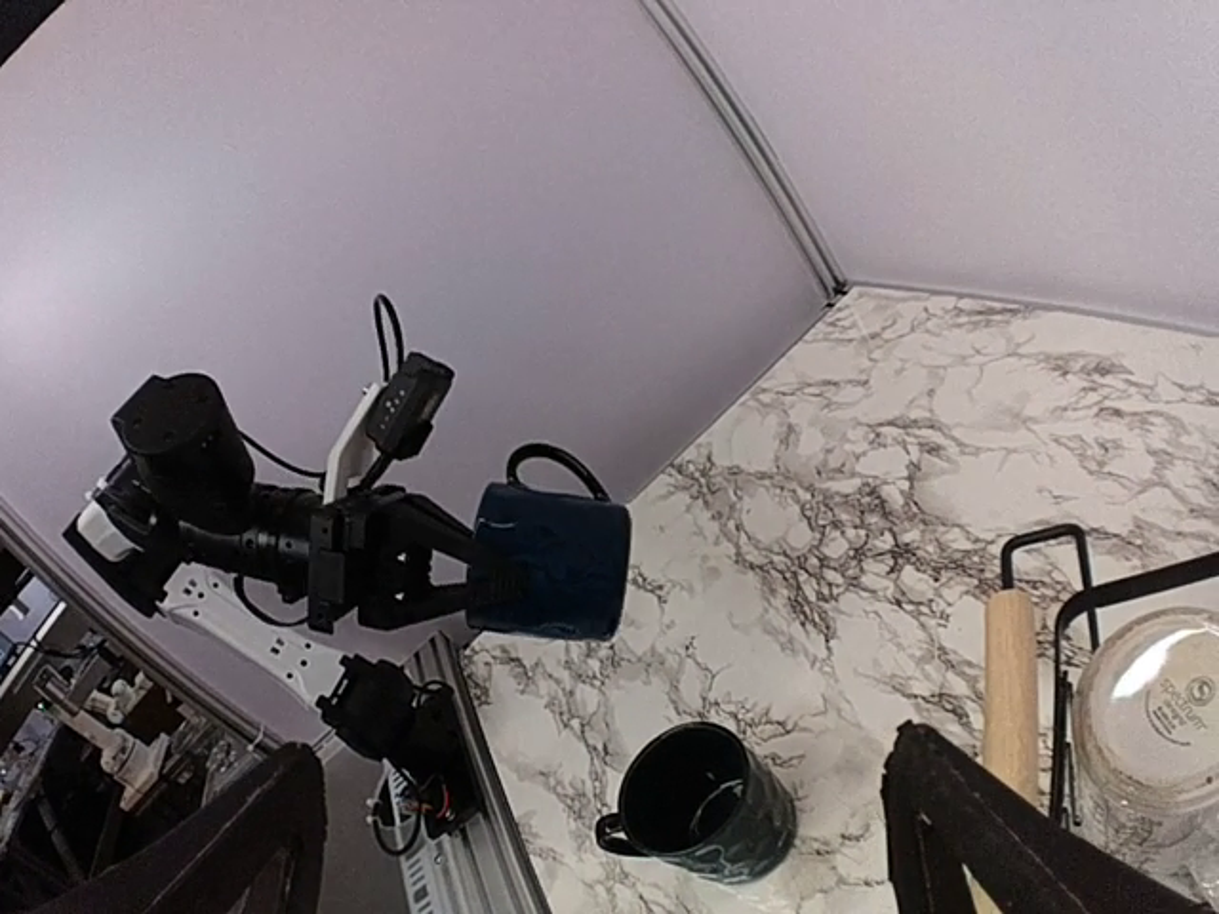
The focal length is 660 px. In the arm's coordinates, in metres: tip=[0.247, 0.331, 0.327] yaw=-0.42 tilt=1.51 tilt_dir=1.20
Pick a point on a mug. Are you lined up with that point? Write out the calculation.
Mug: pixel (705, 810)
Spot straight below the gripper: below the picture
Offset right in the picture ≈ -0.117 m
Offset up in the picture ≈ 0.162 m
Picture right, in the arm's axes = (cos(yaw), sin(yaw)) = (cos(-0.42), sin(-0.42)) = (0.913, -0.408)
Picture up, in the arm's axes = (-sin(yaw), cos(yaw)) = (0.408, 0.913)
Move = offset right * picture right + offset up * picture up = -0.117 * (0.913, -0.408) + 0.162 * (0.408, 0.913) = (-0.041, 0.196) m
Target = tip + move = (0.247, 0.331) + (-0.041, 0.196) = (0.206, 0.527) m
Length of the move = sqrt((-0.041)^2 + 0.196^2) = 0.200 m
Lined up (within 0.02 m)? 0.200 >= 0.02, so no
